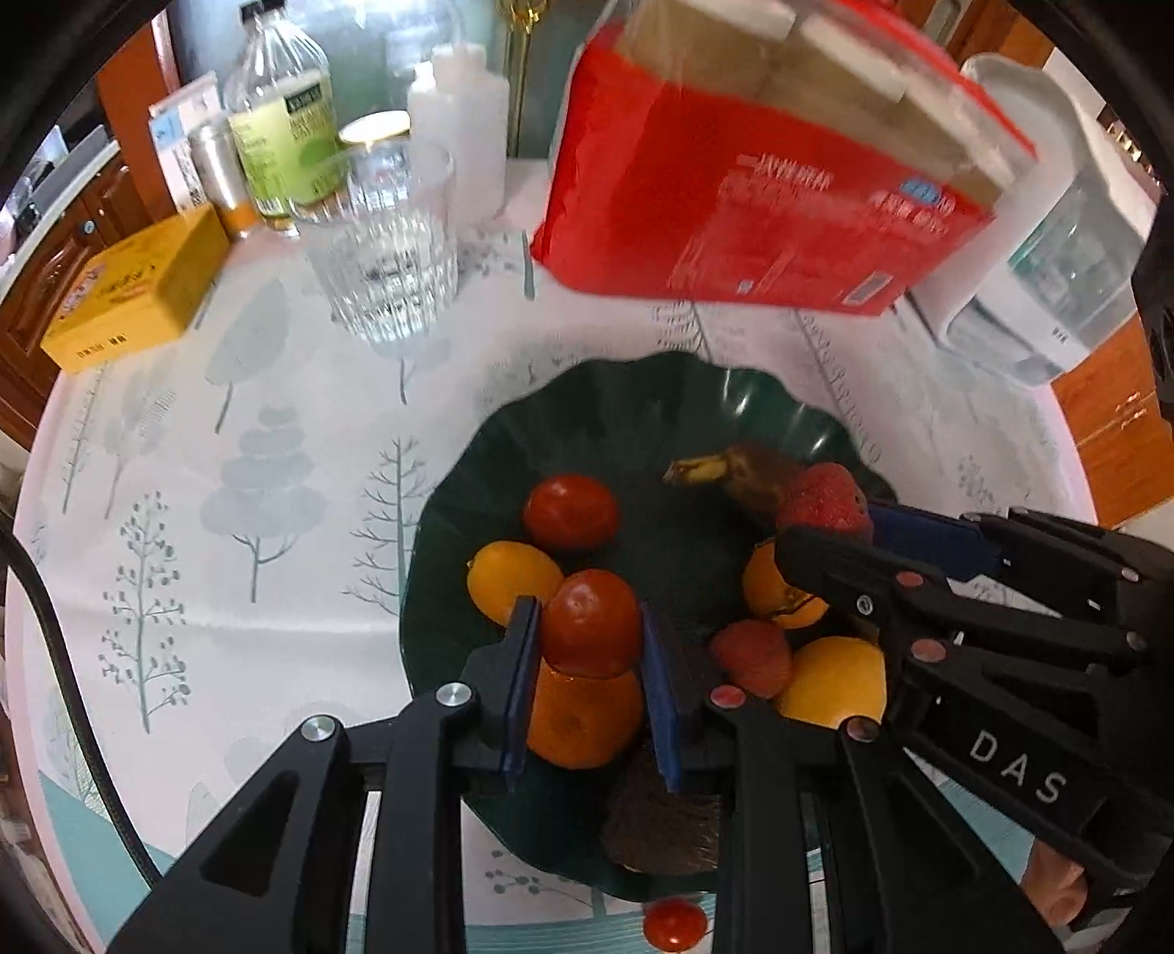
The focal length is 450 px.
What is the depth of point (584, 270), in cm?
22.8
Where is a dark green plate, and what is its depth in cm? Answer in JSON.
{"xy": [617, 422], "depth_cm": 20.2}
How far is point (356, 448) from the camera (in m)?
0.20
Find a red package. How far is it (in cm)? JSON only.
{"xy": [690, 194], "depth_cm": 16.6}
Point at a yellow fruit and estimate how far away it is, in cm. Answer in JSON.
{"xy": [507, 571], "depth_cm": 15.4}
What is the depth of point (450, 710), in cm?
7.3
